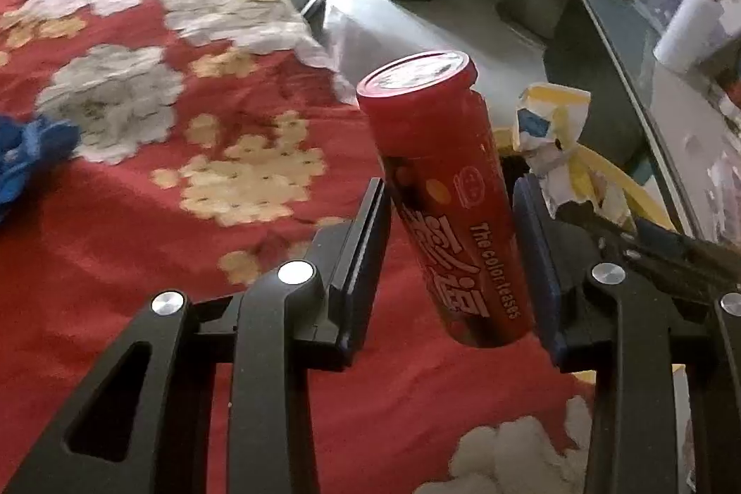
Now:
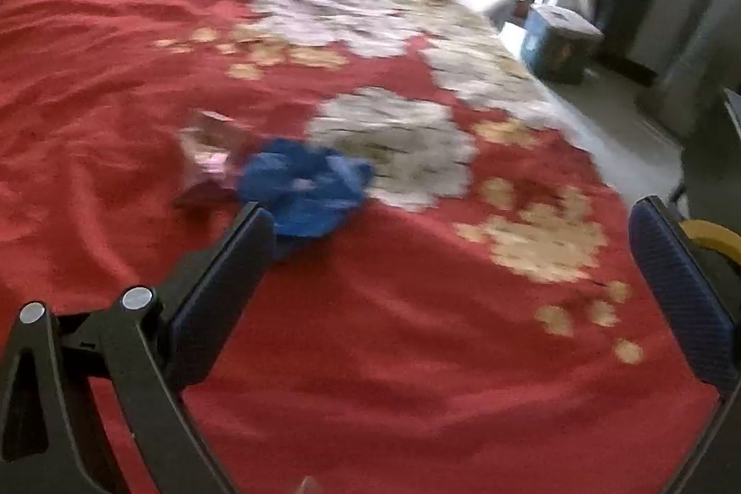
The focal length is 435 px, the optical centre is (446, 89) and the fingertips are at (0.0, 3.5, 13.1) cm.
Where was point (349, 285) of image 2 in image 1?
[50, 246]
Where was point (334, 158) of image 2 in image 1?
[28, 125]
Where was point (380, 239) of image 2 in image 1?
[77, 197]
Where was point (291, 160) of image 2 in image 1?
[0, 134]
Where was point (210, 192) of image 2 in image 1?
out of view
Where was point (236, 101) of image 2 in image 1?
out of view
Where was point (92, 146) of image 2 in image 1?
out of view
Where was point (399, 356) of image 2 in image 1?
[80, 314]
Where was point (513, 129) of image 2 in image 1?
[229, 58]
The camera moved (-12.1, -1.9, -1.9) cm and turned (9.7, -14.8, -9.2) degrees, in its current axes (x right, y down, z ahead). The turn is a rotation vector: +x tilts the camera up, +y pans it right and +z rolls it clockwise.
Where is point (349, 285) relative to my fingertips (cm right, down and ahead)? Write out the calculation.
Same point in image 1: (50, 246)
Lens distortion: too large to triangulate
Depth ≈ 18.7 cm
Right of the camera ≈ -4.6 cm
Down from the camera ≈ 9.2 cm
From the fingertips = (right, down, depth) - fingertips = (-4.6, 9.2, 18.7) - (0.0, 3.5, 13.1) = (-4.6, 5.7, 5.6) cm
Is that point where the fingertips would close? no
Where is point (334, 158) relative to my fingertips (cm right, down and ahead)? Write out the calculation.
Same point in image 1: (28, 125)
Lens distortion: too large to triangulate
Depth ≈ 21.2 cm
Right of the camera ≈ -5.7 cm
Down from the camera ≈ 3.5 cm
From the fingertips = (right, down, depth) - fingertips = (-5.7, 3.5, 21.2) - (0.0, 3.5, 13.1) = (-5.7, 0.0, 8.1) cm
Is that point where the fingertips would close? no
